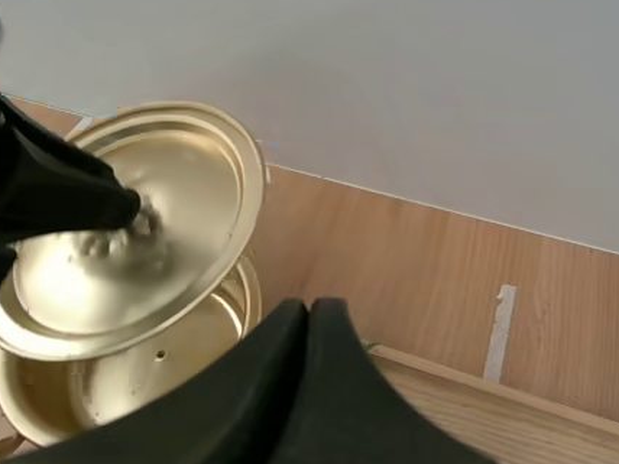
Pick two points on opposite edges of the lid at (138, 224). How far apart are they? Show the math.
Physical span: about 16.4 cm
Edge pixels: (58, 359), (209, 107)
Span in the image = sqrt((209 - 58)^2 + (359 - 107)^2) = 294 px
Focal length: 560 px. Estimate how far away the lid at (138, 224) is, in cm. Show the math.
Depth = focal length * physical span / span in the image = 560 * 16.4 / 294 = 31.2 cm
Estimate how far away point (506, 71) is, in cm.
36.7
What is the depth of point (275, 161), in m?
0.54
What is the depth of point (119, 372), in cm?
40.5
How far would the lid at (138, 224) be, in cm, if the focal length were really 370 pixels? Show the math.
Depth = focal length * physical span / span in the image = 370 * 16.4 / 294 = 20.6 cm
